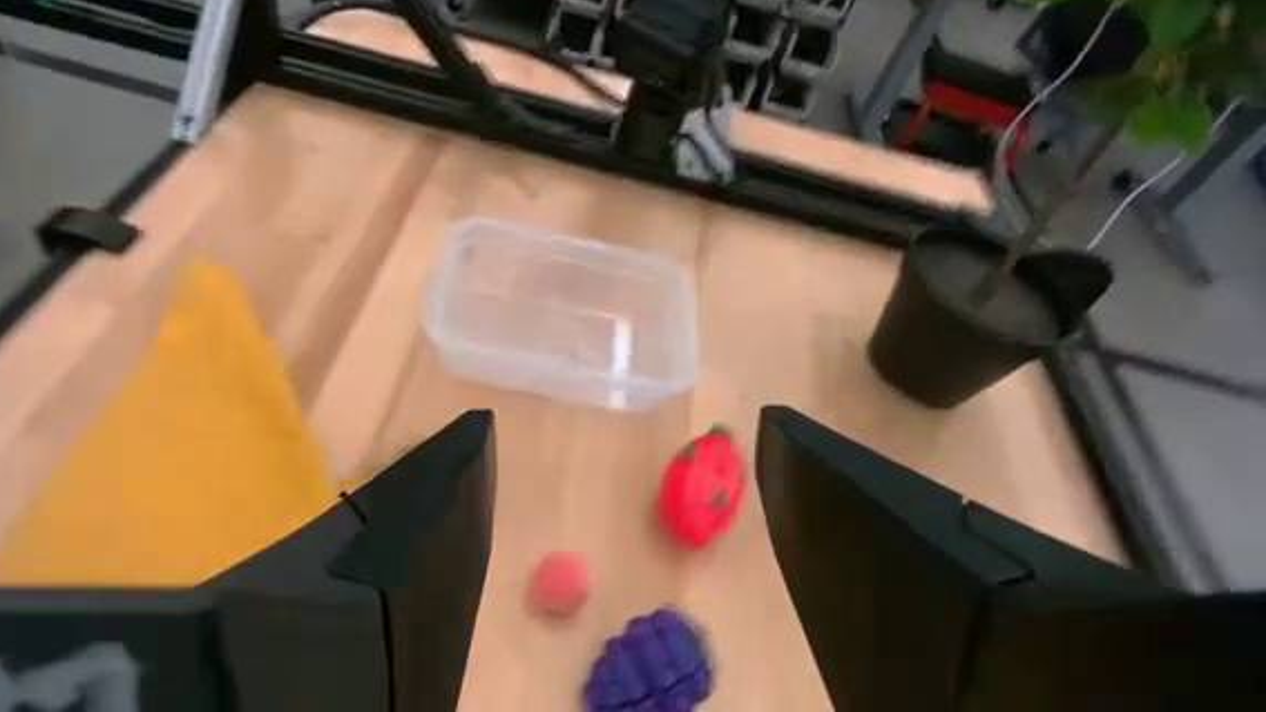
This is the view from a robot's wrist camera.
the pink ball width:
3.1 centimeters
the red toy fruit @ (702,485) span across:
5.7 centimeters
measured depth of the red toy fruit @ (702,485):
40.1 centimeters
Euclidean distance the red toy fruit @ (702,485) to the pink ball @ (559,590):
9.7 centimeters
